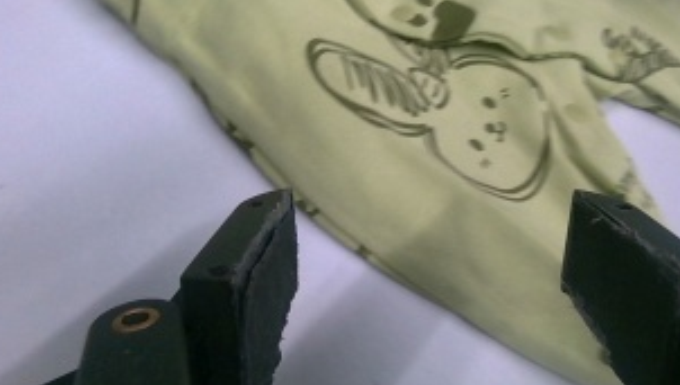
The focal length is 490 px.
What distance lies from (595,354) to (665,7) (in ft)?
0.693

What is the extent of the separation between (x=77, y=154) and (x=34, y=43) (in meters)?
0.040

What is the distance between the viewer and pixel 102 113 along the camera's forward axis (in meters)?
0.143

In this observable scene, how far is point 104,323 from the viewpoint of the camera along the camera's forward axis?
0.066 meters

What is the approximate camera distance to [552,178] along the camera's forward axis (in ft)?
0.526

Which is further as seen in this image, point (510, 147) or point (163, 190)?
point (510, 147)

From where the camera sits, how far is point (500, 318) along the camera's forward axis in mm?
137

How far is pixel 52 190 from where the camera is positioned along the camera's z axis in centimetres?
13.0

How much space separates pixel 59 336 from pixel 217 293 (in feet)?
0.222

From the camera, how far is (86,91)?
145mm

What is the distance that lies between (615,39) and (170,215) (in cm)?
19.3

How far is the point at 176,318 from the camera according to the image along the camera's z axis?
66mm

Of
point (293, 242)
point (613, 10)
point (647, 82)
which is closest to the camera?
point (293, 242)

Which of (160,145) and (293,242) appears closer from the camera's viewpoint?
(293,242)

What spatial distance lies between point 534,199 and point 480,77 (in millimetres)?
51

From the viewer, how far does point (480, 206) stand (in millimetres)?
152

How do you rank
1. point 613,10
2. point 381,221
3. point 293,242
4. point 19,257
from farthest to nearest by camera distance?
point 613,10, point 381,221, point 19,257, point 293,242

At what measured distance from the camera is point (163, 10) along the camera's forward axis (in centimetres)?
15.3

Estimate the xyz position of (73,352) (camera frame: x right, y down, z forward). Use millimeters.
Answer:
(-59, 35, 114)

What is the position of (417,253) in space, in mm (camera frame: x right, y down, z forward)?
(23, 18, 141)

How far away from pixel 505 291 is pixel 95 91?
0.132 m

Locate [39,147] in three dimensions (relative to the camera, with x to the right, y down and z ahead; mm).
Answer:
(-78, -12, 135)

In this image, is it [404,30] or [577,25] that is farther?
[577,25]
